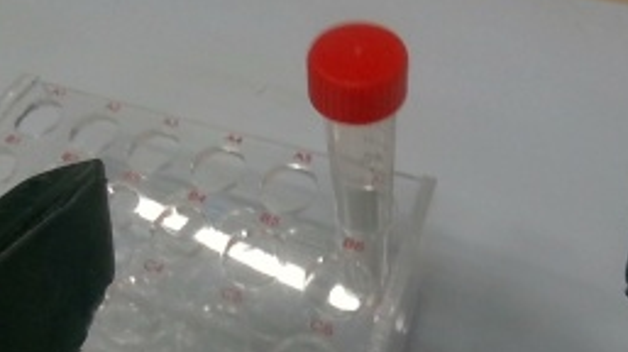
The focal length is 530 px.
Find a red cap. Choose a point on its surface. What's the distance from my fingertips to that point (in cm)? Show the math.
Where the fingertips would meet: pixel (356, 182), depth ≈ 11.2 cm
Red cap: pixel (355, 55), depth ≈ 10.7 cm
Forward = object depth - fingertip depth = 10.7 - 11.2 = -0.5 cm
Right of the fingertips ≈ -0.1 cm
Down from the fingertips ≈ -2.6 cm
Straight-line distance = sqrt(forward^2 + right^2 + down^2) = sqrt((-0.5)^2 + (-0.1)^2 + (-2.6)^2) = 2.6 cm
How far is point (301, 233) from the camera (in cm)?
14.8
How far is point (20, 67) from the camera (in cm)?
31.5
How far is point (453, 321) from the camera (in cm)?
19.9
